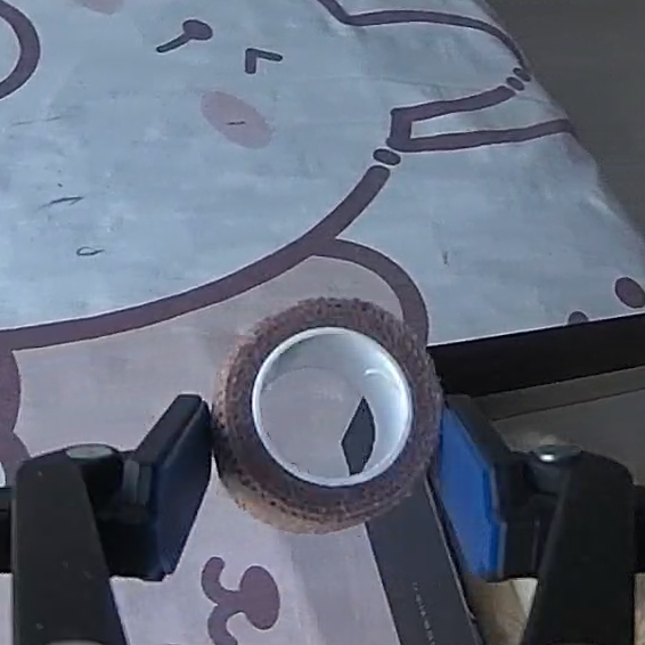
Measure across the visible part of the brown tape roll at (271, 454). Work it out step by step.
Real size ~ 4.2 cm
Edge pixels: (327, 299), (327, 531)
Size in the image = 531 - 299 = 232 px
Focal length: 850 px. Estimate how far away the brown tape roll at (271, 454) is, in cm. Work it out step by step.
Distance = focal length * real size / size in the image = 850 * 4.2 / 232 = 15.4 cm
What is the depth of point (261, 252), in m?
0.399
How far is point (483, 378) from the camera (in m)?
0.321
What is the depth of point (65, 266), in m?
0.374
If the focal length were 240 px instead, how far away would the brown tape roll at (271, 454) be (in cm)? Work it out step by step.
Distance = focal length * real size / size in the image = 240 * 4.2 / 232 = 4.3 cm
